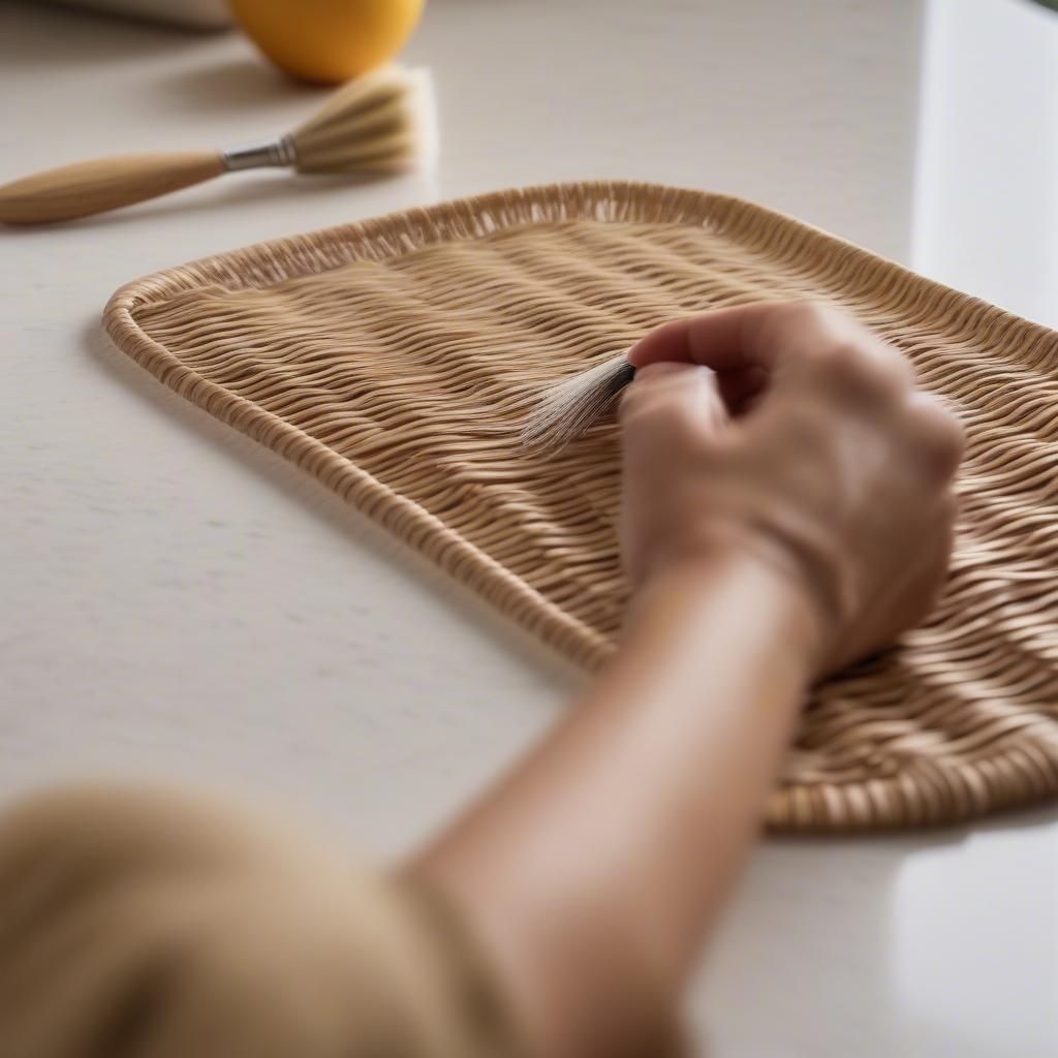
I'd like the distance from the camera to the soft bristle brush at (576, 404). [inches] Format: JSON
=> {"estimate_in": 24.0}
